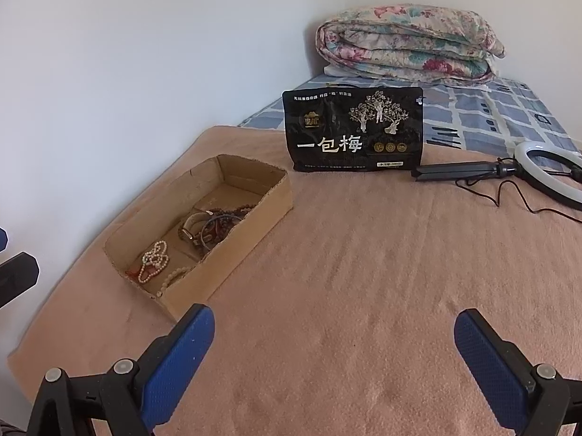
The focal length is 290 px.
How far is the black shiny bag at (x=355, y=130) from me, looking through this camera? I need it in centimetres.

47.9

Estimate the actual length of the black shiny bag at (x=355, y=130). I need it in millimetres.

238

